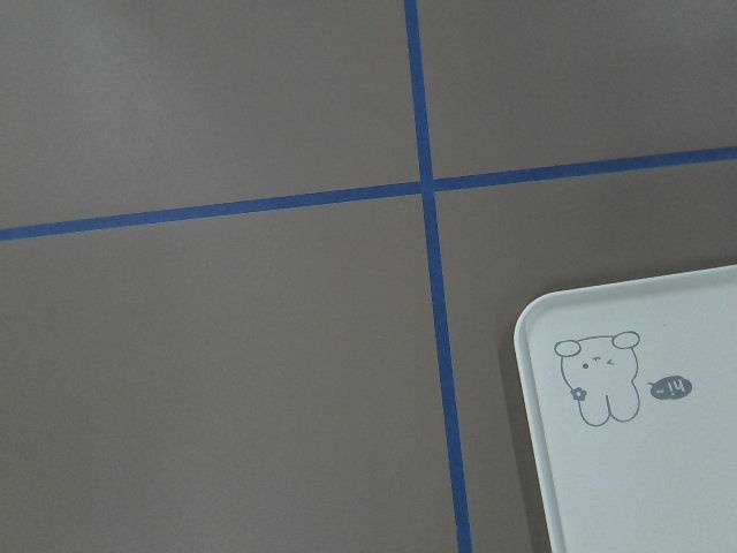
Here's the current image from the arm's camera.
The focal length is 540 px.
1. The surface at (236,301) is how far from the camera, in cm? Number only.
42.1
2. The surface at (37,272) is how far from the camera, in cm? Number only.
44.2
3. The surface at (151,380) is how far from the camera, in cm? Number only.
42.2
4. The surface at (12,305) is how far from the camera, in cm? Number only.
44.2
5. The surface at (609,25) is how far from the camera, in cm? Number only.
41.2
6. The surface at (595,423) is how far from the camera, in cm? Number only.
38.2
